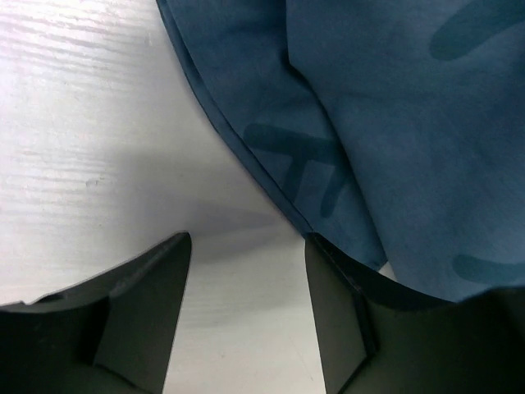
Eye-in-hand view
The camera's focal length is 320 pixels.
How far forward along the tool axis does the cloth at <372, 114> sit relative to the gripper's fingertips? (Unit: inches)
1 inch
My fingers vs the cloth at <372, 114>: how far apart, left to right? (Unit: inches)
Right: 2 inches
